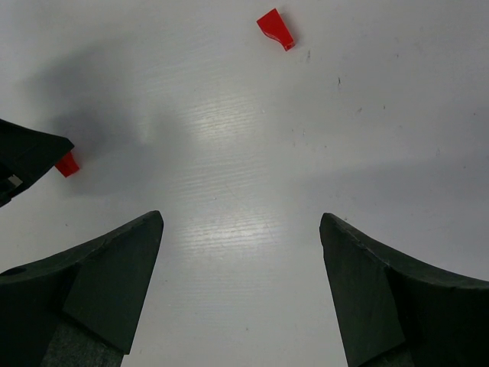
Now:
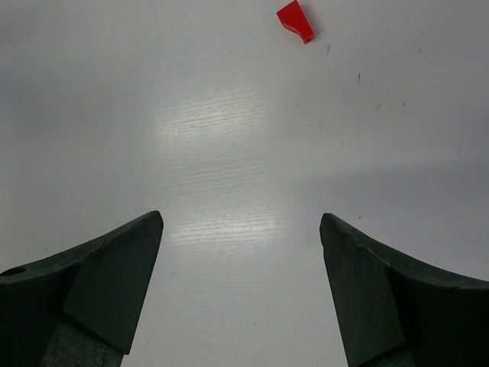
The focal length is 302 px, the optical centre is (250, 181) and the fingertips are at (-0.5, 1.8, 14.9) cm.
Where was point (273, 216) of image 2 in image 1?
[261, 221]
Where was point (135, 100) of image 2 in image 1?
[121, 109]
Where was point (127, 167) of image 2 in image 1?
[115, 176]
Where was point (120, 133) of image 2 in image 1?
[107, 142]
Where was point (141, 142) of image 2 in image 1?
[128, 151]
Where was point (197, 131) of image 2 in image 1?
[183, 139]
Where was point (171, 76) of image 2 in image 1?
[156, 85]
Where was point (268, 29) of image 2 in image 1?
[249, 37]
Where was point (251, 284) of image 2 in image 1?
[242, 289]
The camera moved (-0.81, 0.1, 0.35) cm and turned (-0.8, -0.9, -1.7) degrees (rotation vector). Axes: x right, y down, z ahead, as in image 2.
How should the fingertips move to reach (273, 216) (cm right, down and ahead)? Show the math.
Same point in image 1: (261, 221)
Lens distortion: small
Without the rotation = (261, 221) rotated by (0.8, 0.9, 1.7) degrees = (265, 217)
Disparity in x = 265 - 273 = -8 px, too small to triangulate
Depth ≈ 29.8 cm
Right of the camera = (x - centre x) · depth / focal length = (273 - 250) · 29.8 / 302 = 2.3 cm
Down from the camera = (y - centre y) · depth / focal length = (216 - 181) · 29.8 / 302 = 3.5 cm
Offset = (right, down, depth) - fingertips = (2.3, 3.5, 29.8) - (-0.5, 1.8, 14.9) = (2.8, 1.7, 14.9) cm
Between the fingers? no
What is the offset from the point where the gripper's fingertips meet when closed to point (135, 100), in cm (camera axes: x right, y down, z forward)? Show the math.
Same point in image 1: (121, 109)
Lens distortion: small
Without the rotation = (121, 109) rotated by (0.8, 0.9, 1.7) degrees = (128, 101)
Disparity in x = 128 - 135 = -7 px, too small to triangulate
Depth ≈ 31.0 cm
Right of the camera = (x - centre x) · depth / focal length = (135 - 250) · 31.0 / 302 = -11.8 cm
Down from the camera = (y - centre y) · depth / focal length = (100 - 181) · 31.0 / 302 = -8.3 cm
Offset = (right, down, depth) - fingertips = (-11.8, -8.3, 31.0) - (-0.5, 1.8, 14.9) = (-11.3, -10.1, 16.1) cm
Between the fingers? no
